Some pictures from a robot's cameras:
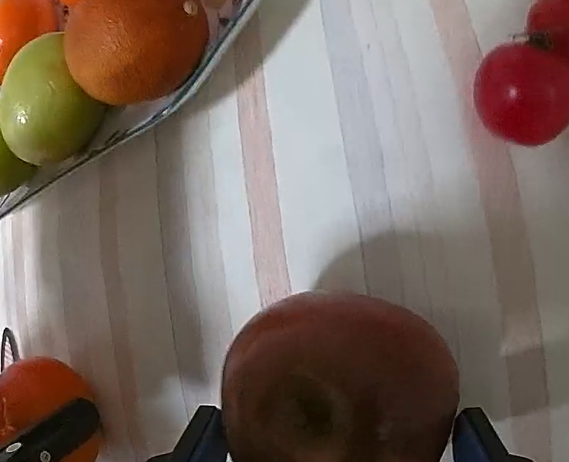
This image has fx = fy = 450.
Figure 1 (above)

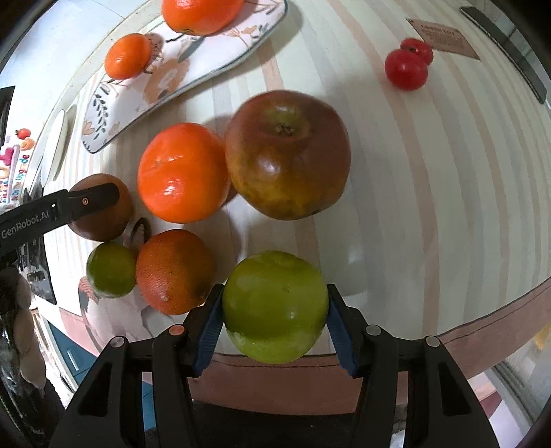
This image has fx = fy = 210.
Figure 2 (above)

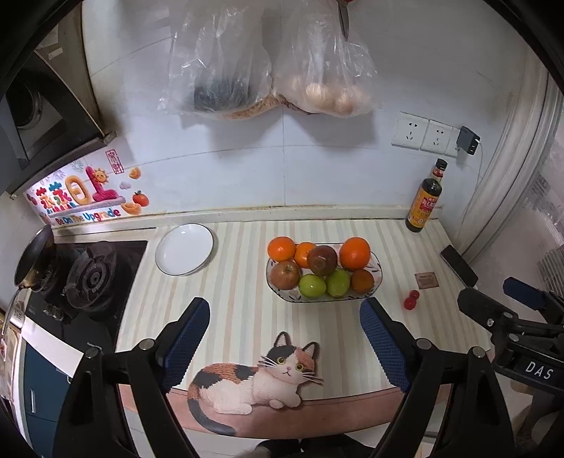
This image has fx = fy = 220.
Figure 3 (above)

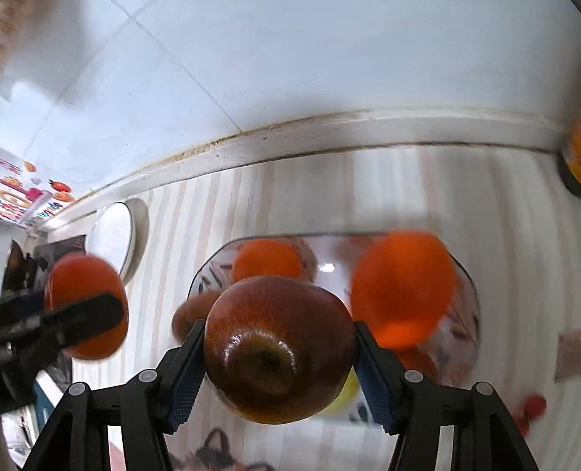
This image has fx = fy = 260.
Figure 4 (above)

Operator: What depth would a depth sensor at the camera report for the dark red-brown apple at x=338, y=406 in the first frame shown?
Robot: Approx. 8.7 cm
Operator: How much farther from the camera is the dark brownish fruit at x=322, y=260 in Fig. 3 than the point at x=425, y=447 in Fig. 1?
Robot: 34.5 cm
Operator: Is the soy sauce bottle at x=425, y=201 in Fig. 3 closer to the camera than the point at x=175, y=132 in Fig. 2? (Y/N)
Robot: N
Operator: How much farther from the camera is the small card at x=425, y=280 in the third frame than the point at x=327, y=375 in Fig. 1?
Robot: 39.8 cm
